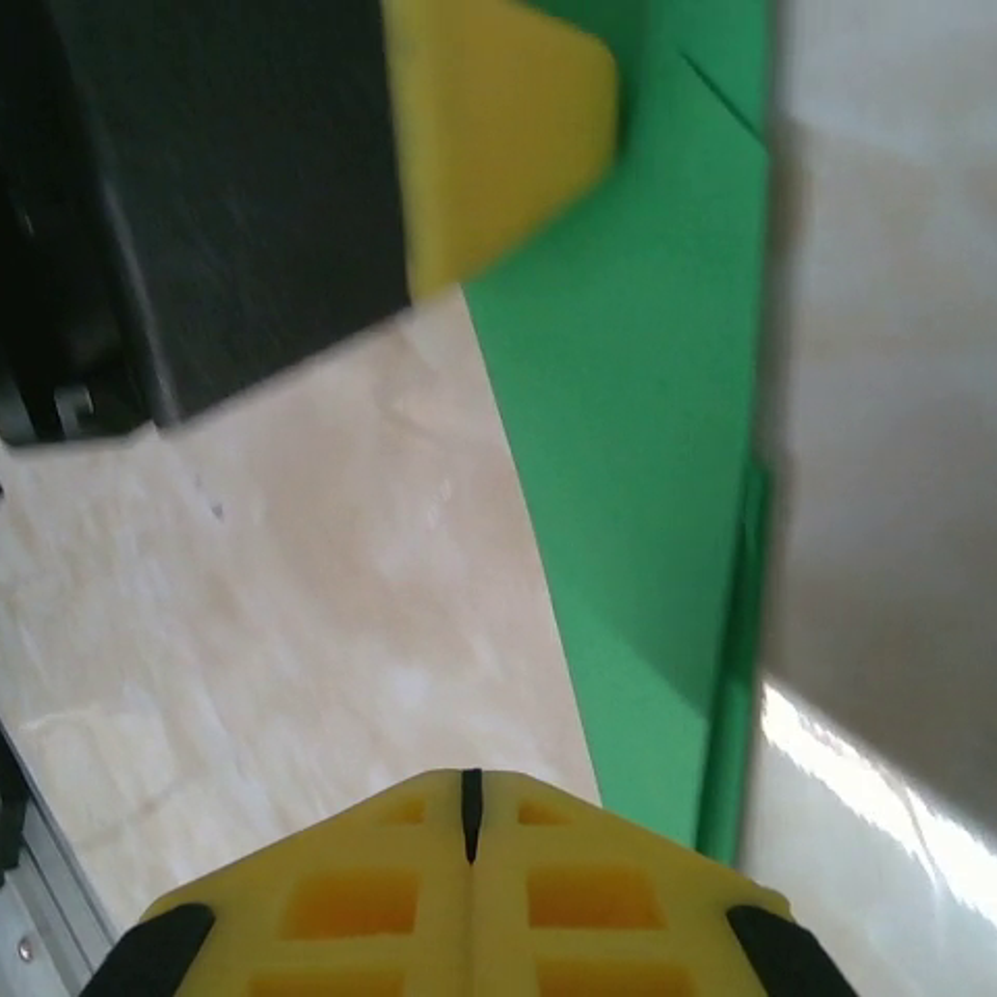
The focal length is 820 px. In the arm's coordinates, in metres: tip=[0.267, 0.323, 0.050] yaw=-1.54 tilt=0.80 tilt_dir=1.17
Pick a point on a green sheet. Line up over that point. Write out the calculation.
Green sheet: at (615, 327)
Going straight down, the gripper lands at: (652, 714)
Gap right in the picture ~ -0.007 m
Gap up in the picture ~ 0.056 m
Picture right, in the arm's axes = (cos(yaw), sin(yaw)) = (cos(-1.54), sin(-1.54)) = (0.031, -1.000)
Picture up, in the arm's axes = (-sin(yaw), cos(yaw)) = (1.000, 0.031)
Move = gap right * picture right + gap up * picture up = -0.007 * (0.031, -1.000) + 0.056 * (1.000, 0.031) = (0.056, 0.009) m
Goal = tip + move = (0.267, 0.323) + (0.056, 0.009) = (0.323, 0.332) m
Distance to move = sqrt(0.056**2 + 0.009**2) = 0.057 m
Lined up already (within 0.02 m)? 0.057 >= 0.02, so no
